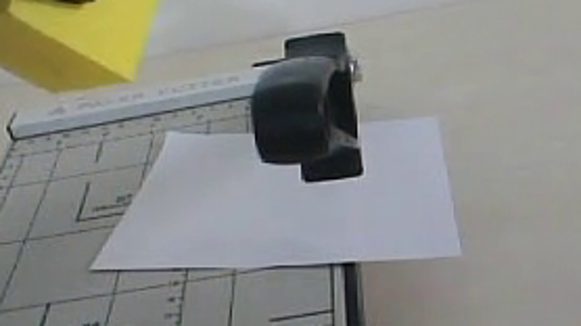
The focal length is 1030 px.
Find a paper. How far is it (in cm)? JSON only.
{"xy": [212, 205], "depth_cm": 45.9}
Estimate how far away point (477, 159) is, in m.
0.514
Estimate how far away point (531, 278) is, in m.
0.429
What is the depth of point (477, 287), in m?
0.431
